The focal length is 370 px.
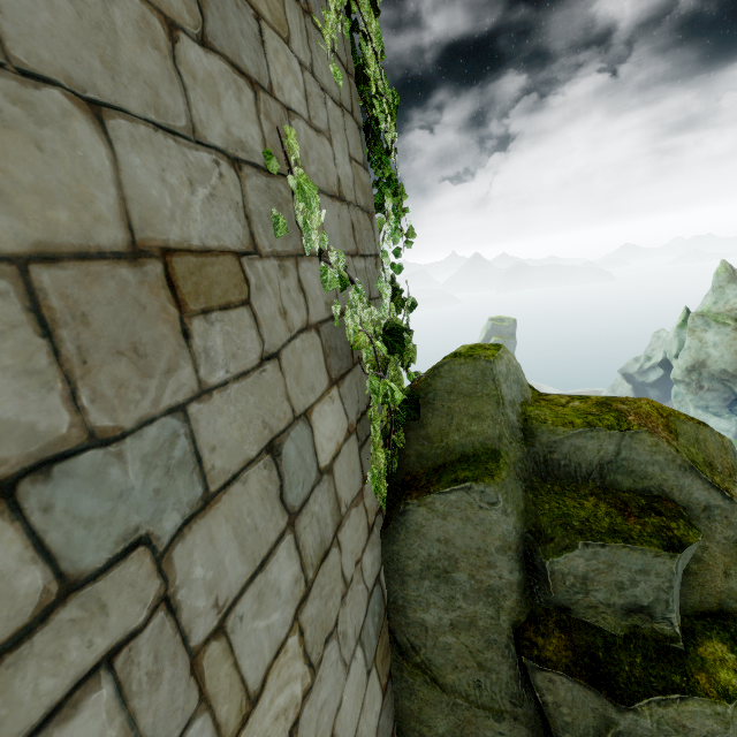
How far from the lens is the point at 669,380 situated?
72.4 metres

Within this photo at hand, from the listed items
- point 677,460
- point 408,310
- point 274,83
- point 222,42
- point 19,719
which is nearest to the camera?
point 19,719

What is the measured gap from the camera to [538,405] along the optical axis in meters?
2.81

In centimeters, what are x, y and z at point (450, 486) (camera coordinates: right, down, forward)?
(54, 78, 242)

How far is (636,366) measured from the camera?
76438 mm

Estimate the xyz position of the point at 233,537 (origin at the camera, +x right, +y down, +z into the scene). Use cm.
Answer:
(-44, 55, 120)

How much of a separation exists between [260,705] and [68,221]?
5.12 ft

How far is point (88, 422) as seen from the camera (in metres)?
0.80

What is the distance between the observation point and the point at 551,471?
257 centimetres

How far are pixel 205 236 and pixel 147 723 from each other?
1.32 m

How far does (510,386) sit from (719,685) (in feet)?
5.95

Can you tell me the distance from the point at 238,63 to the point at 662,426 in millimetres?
3072

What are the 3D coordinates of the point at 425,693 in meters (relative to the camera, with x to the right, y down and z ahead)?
(0.40, 2.26, 2.55)

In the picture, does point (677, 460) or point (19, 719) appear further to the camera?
point (677, 460)

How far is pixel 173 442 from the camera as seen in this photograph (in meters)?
1.01

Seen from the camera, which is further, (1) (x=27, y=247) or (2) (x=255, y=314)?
(2) (x=255, y=314)

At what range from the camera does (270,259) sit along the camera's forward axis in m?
1.57

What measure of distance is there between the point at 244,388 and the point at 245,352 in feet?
0.43

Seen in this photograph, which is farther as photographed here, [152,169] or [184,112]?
[184,112]

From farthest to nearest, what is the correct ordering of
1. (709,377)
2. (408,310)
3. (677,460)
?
(709,377), (408,310), (677,460)

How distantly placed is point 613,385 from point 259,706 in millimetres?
93207

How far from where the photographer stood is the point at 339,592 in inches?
75.5

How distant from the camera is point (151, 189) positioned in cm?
101
